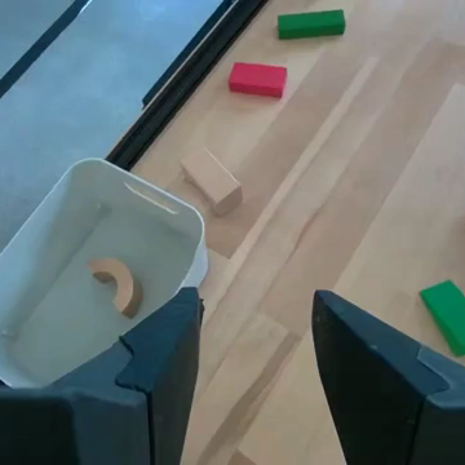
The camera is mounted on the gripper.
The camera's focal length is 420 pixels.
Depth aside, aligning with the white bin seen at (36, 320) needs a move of 18.5 centimetres to the left and 15.5 centimetres down.
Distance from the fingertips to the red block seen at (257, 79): 40.0 centimetres.
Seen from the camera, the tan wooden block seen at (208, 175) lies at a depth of 40.4 centimetres.
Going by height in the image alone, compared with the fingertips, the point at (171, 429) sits lower.
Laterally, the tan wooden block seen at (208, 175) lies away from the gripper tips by 2.2 centimetres to the left.
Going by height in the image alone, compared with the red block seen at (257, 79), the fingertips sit lower.
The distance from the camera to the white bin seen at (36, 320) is 39.6 centimetres.
